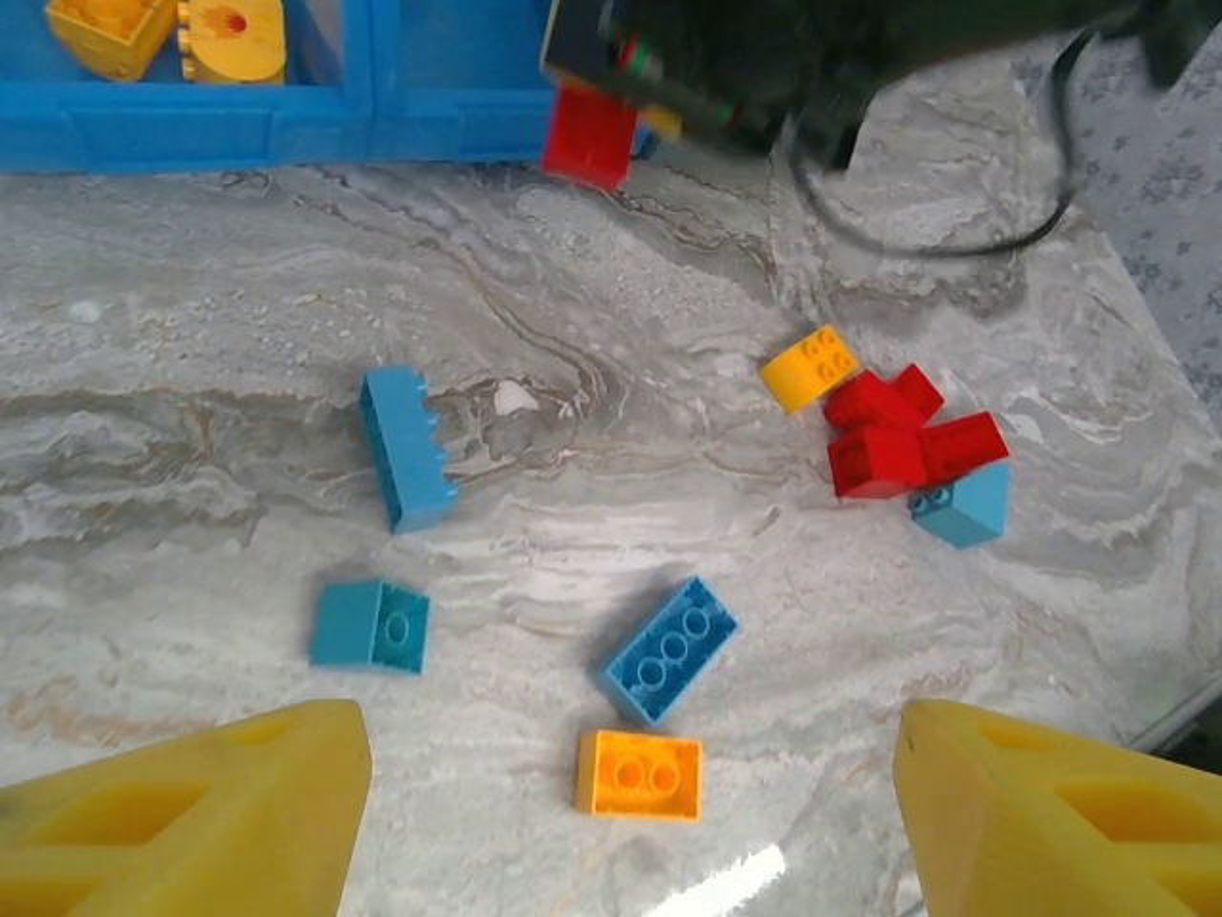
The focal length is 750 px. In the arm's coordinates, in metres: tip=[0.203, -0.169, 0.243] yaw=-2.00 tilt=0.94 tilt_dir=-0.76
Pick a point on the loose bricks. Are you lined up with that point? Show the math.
Loose bricks: pixel (669, 650)
Spot straight below the gripper: (392, 779)
Gap right in the picture ≈ 0.112 m
Gap up in the picture ≈ 0.055 m
Picture right, in the arm's axes = (cos(yaw), sin(yaw)) = (cos(-2.00), sin(-2.00)) = (-0.416, -0.909)
Picture up, in the arm's axes = (-sin(yaw), cos(yaw)) = (0.909, -0.416)
Move = gap right × picture right + gap up × picture up = 0.112 × (-0.416, -0.909) + 0.055 × (0.909, -0.416) = (0.003, -0.125) m
Target = tip + move = (0.203, -0.169) + (0.003, -0.125) = (0.206, -0.294) m
Distance to move = √(0.003² + (-0.125)²) = 0.125 m
Lined up (within 0.02 m)? 0.125 ≥ 0.02, so no
